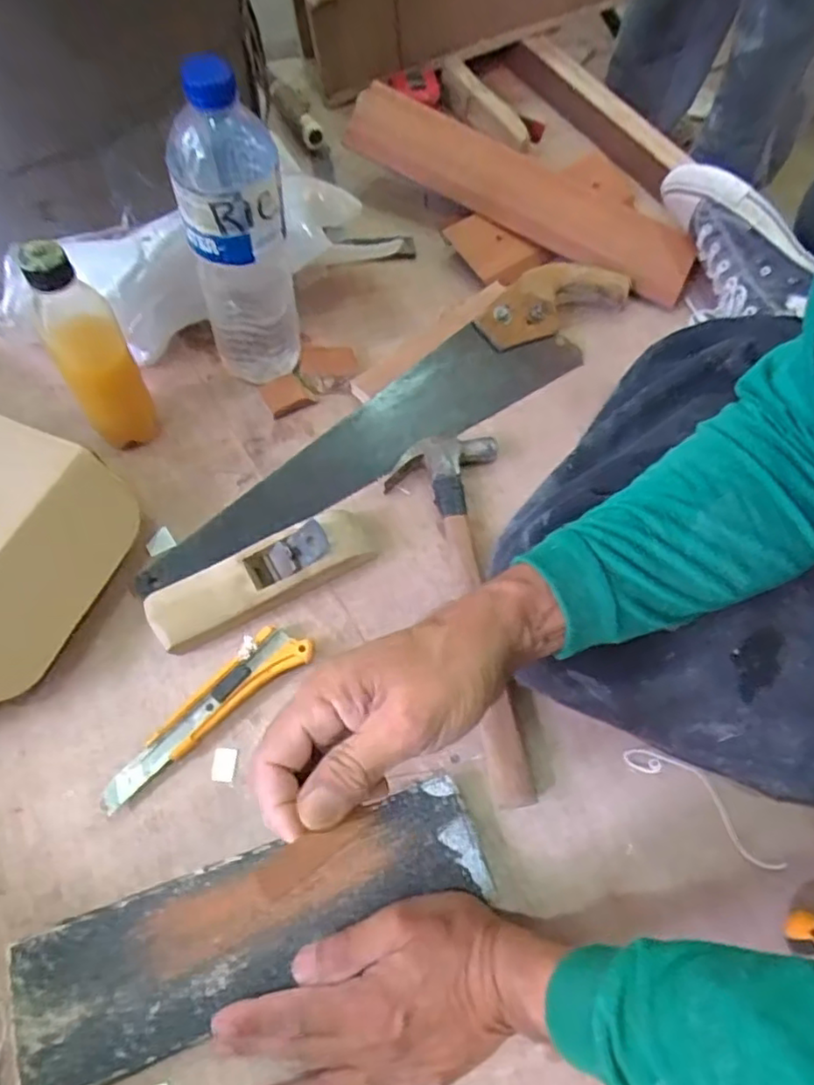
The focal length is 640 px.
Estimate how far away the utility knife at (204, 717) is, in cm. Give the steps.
Edges: (101, 801), (310, 639)
True size across the line of sight ≈ 19.4 cm
Apparent size = √((310 - 101)² + (801 - 639)²) = 264 px
Depth = focal length × true size / apparent size = 640 × 19.4 / 264 = 47.0 cm
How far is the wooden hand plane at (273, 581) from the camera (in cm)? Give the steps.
Edges: (152, 630), (370, 527)
True size across the line of sight ≈ 19.3 cm
Apparent size = √((370 - 152)² + (630 - 527)²) = 241 px
Depth = focal length × true size / apparent size = 640 × 19.3 / 241 = 51.3 cm
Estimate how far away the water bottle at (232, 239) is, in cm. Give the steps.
Edges: (193, 53), (275, 380)
True size across the line of sight ≈ 26.5 cm
Apparent size = √((275 - 193)² + (380 - 53)²) = 337 px
Depth = focal length × true size / apparent size = 640 × 26.5 / 337 = 50.3 cm
